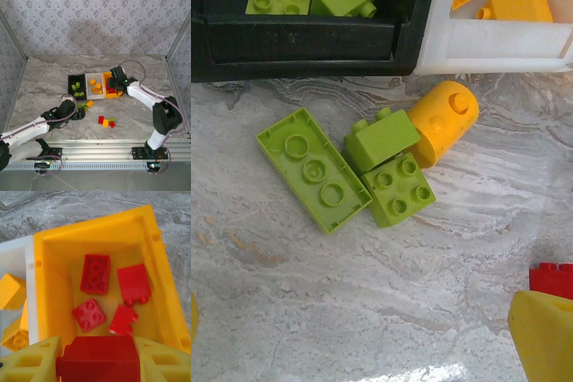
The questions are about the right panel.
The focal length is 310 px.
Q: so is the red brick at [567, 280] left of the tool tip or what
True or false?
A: false
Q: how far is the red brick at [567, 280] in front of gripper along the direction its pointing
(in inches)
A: roughly 2.8 in
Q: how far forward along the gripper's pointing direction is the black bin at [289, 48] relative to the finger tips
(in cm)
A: roughly 9.6 cm
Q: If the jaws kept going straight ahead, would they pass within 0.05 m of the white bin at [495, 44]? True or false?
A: false
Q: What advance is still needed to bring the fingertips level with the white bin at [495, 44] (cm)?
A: roughly 13.3 cm
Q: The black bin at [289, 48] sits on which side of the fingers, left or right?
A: left
